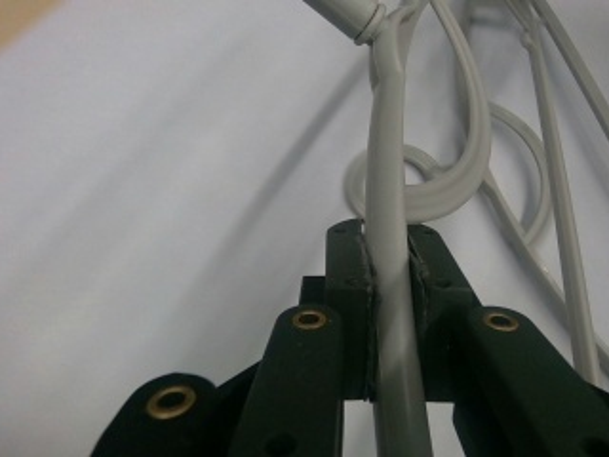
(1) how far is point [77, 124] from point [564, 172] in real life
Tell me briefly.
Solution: Best guess: 351 millimetres.
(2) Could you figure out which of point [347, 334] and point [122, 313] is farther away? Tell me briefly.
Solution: Point [122, 313].
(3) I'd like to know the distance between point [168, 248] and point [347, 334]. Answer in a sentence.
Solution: My estimate is 212 millimetres.
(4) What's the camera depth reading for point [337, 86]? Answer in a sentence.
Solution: It's roughly 319 millimetres from the lens.
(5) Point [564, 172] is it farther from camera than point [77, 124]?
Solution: No.
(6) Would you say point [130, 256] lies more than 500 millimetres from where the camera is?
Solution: No.
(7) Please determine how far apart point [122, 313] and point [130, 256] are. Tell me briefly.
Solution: Estimated: 36 millimetres.
